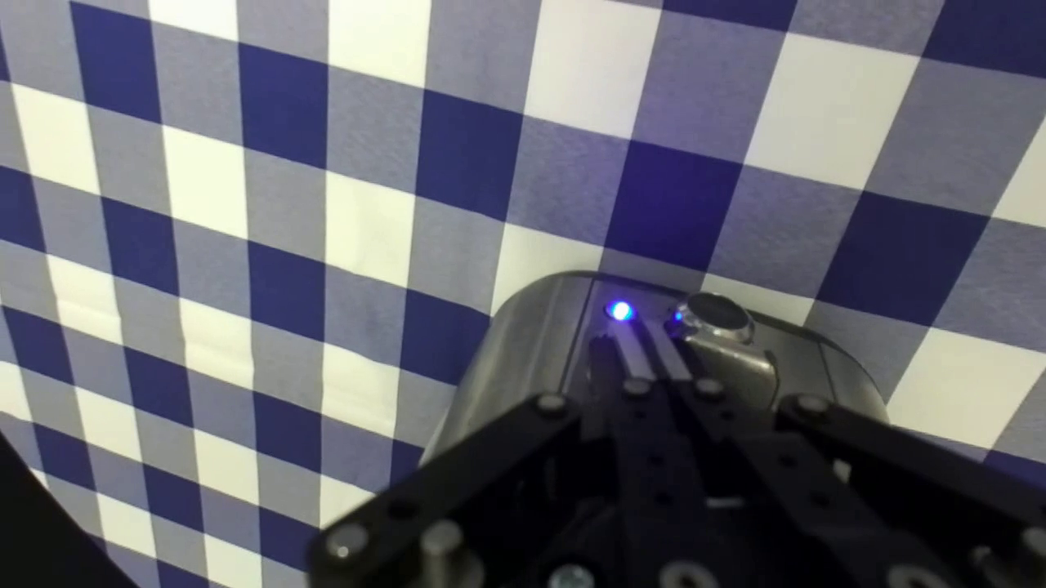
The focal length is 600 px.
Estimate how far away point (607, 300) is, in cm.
20.9
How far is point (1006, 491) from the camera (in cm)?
9.8
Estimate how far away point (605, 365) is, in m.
0.151
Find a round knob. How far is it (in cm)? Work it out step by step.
Location: (713, 315)
Edge pixels: (680, 303), (753, 327)
Apparent size = sqrt((753 - 680)^2 + (327 - 303)^2) = 77 px
Real size ≈ 2.3 cm
Distance = focal length * real size / apparent size = 600 * 2.3 / 77 = 17.9 cm
